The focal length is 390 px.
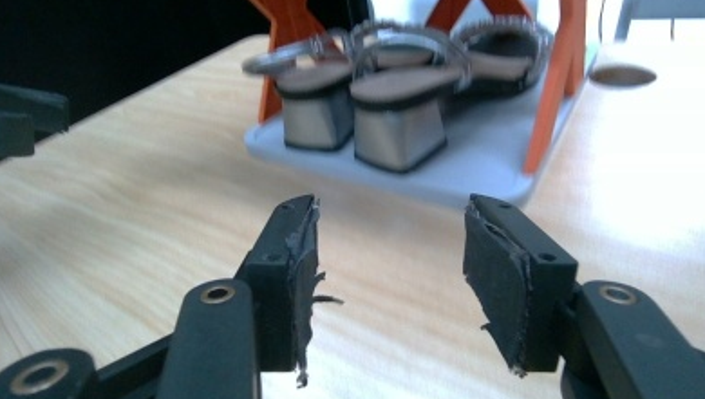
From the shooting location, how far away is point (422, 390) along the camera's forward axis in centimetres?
16.0

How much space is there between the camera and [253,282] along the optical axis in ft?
0.236

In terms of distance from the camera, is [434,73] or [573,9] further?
[434,73]

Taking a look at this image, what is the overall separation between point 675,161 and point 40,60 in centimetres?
119.6

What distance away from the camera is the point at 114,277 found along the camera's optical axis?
252 mm

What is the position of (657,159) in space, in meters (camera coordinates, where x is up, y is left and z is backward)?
(0.025, -0.189, -0.240)

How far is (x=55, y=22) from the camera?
0.938 metres

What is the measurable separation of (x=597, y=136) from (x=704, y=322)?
14.9 cm

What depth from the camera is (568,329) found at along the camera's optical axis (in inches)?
2.70

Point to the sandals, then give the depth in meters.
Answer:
[375, 96], 0.237 meters

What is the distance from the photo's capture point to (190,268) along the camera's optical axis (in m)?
0.245

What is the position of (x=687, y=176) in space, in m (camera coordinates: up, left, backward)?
(0.014, -0.196, -0.225)

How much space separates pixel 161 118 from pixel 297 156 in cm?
23.4

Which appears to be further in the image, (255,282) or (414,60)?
(414,60)

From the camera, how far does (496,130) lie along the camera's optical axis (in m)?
0.283

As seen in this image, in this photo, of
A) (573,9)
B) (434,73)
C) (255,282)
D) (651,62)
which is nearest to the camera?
(255,282)

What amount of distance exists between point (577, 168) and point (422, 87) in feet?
0.370

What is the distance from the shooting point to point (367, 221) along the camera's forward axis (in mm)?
248
